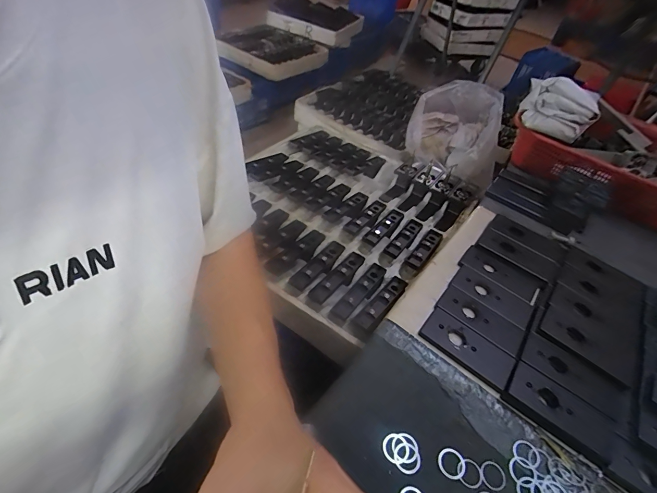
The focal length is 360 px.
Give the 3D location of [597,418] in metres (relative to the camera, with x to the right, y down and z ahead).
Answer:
(0.282, 0.180, 0.375)

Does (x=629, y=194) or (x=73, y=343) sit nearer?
(x=73, y=343)

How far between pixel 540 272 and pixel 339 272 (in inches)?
12.61

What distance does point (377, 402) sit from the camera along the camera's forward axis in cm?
38.3

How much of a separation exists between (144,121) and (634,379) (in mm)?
548

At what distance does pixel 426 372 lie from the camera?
1.313ft

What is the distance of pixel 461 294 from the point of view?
0.476 m

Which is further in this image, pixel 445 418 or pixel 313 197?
pixel 313 197

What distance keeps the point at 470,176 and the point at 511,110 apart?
151.3cm

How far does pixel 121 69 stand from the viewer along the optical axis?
20.8cm

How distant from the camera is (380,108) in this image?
1.526 meters

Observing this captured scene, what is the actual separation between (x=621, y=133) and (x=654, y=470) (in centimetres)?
67.4

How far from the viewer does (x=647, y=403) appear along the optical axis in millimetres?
378

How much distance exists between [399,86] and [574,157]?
3.613ft

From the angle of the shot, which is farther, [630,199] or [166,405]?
[630,199]

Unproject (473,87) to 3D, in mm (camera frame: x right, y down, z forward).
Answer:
(467, -511, 1149)

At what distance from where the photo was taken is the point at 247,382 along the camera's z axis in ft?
0.892

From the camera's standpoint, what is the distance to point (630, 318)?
46.6cm

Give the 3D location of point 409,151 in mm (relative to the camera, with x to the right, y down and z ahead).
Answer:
(271, -319, 1201)

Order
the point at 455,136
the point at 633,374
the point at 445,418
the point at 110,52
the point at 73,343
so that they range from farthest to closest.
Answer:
the point at 455,136, the point at 633,374, the point at 445,418, the point at 73,343, the point at 110,52

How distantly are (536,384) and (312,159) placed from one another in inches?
26.90

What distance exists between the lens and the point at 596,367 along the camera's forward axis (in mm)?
411

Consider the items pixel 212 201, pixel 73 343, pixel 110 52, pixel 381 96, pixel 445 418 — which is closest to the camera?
pixel 110 52
